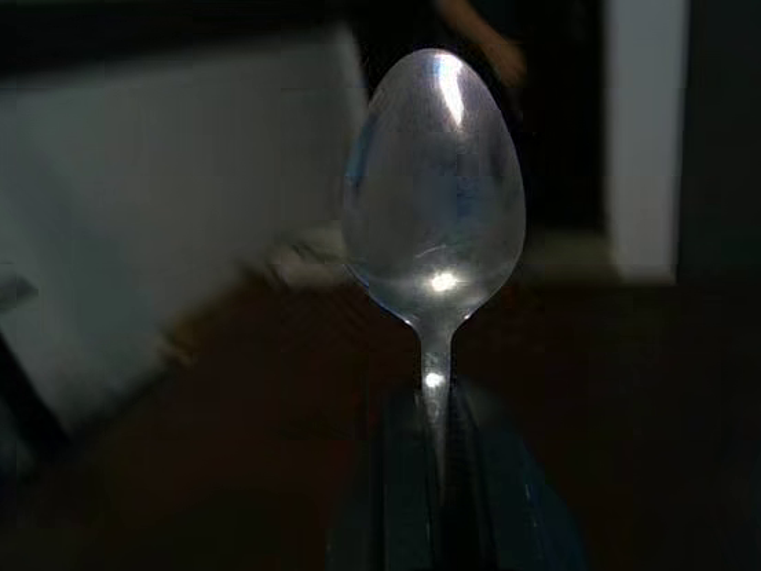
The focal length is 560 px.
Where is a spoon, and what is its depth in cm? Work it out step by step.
Position in the image: (434, 193)
Edge pixels: (351, 271), (512, 271)
Span in pixels = 512 − 351 = 161 px
True span ≈ 3.6 cm
Distance from the camera = focal length × true span / span in pixels = 560 × 3.6 / 161 = 12.5 cm
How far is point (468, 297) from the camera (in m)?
0.122
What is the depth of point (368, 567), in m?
0.068
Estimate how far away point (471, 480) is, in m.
0.080
